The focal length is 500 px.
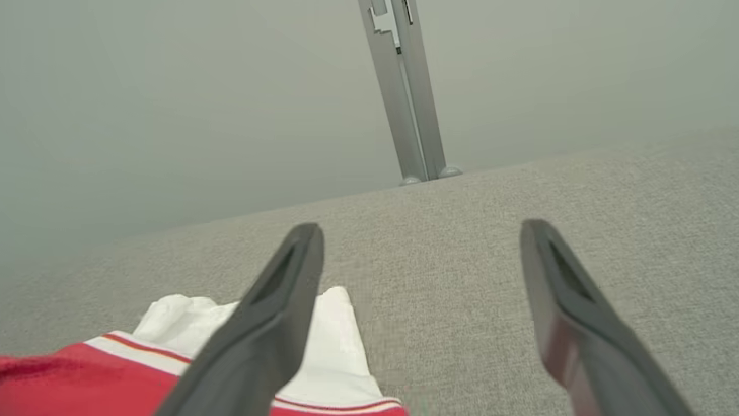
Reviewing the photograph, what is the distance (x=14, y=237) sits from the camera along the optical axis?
0.936m

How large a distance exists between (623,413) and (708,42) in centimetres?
79.4

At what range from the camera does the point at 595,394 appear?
67 millimetres

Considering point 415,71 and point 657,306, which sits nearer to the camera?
point 657,306

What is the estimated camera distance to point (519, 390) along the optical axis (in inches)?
9.58

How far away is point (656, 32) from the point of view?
66.9 centimetres

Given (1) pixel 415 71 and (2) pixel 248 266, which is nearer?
(2) pixel 248 266

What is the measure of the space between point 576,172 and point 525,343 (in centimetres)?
21.3

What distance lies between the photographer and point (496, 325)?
0.283 meters

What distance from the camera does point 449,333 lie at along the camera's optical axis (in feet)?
0.943

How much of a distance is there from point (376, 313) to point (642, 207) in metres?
0.208

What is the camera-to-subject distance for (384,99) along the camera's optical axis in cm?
75.6

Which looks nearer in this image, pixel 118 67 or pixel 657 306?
pixel 657 306

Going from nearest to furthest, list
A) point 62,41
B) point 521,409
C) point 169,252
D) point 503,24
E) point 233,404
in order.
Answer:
point 233,404 → point 521,409 → point 169,252 → point 503,24 → point 62,41

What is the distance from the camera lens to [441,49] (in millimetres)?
716

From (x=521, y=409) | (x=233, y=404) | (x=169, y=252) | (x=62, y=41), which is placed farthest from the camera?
(x=62, y=41)

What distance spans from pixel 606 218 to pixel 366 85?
475 millimetres

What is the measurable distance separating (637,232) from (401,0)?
0.493m

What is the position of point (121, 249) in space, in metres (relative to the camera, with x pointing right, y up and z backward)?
(-0.249, -0.042, -0.523)

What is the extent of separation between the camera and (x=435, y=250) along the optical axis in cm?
36.5

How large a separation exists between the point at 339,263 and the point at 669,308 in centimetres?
21.9

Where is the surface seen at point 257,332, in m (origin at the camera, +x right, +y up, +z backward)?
(-0.017, -0.020, -0.081)

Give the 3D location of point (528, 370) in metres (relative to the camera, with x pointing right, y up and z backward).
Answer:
(0.081, -0.083, -0.251)
